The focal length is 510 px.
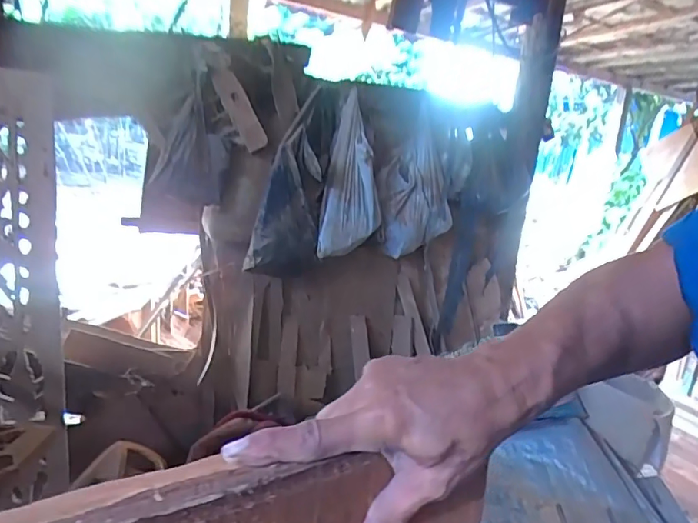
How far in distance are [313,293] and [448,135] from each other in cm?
71.3

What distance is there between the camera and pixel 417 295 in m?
1.690

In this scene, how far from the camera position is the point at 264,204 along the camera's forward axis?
1.212m

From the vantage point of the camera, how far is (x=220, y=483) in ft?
0.829

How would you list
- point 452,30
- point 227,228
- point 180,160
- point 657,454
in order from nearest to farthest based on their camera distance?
1. point 180,160
2. point 227,228
3. point 657,454
4. point 452,30

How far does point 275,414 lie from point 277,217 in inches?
21.10

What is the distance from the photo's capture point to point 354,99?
59.15 inches

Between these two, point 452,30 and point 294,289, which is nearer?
point 294,289

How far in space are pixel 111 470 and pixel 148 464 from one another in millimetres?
90

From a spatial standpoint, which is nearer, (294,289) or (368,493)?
(368,493)

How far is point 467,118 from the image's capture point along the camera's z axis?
178.4 centimetres

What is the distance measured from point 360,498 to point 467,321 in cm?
156.0

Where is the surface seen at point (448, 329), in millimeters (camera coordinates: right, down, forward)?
(345, 236, 1770)

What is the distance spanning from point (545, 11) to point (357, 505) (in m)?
2.006

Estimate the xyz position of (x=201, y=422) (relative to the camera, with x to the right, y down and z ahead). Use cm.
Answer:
(-39.8, 43.6, 138.2)

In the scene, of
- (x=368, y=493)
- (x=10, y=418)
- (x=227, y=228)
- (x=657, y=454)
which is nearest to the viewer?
(x=368, y=493)

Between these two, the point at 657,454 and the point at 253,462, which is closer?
the point at 253,462

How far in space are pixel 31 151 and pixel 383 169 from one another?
3.066 feet

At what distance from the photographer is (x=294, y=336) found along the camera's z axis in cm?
151.8

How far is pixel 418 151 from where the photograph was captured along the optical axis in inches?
64.56

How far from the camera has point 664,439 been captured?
55.42 inches

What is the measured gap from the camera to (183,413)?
136.4cm

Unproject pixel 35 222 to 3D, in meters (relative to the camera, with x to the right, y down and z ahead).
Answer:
(-0.538, -0.067, 0.877)
